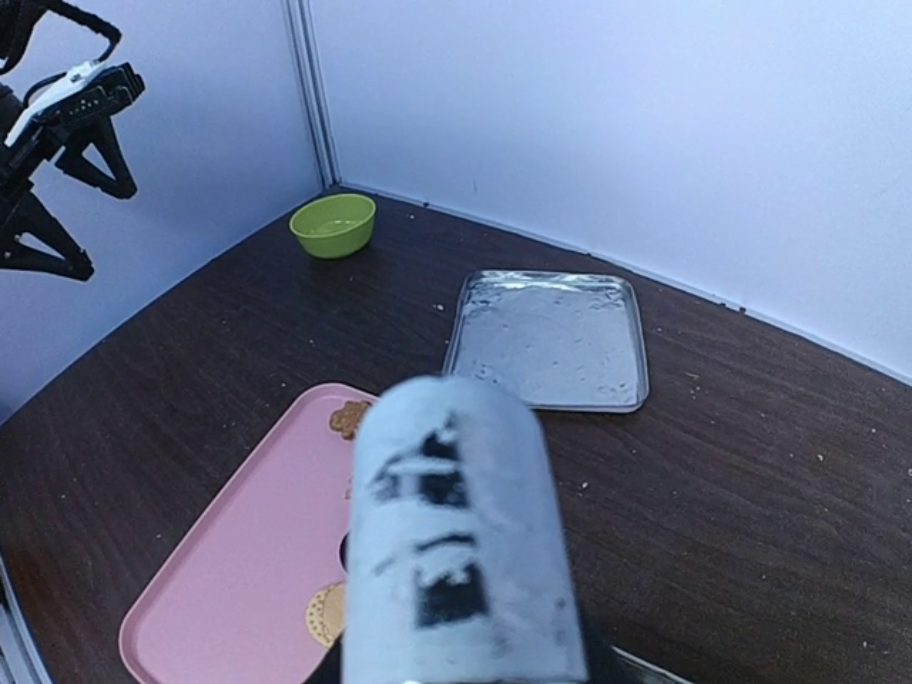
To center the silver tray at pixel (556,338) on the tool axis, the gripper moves 8.9cm to the right and 10.2cm down.
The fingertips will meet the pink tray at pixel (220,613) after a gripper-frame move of 17.7cm to the left, 20.7cm down and 11.4cm forward.
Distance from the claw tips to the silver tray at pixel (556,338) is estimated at 39.5cm.
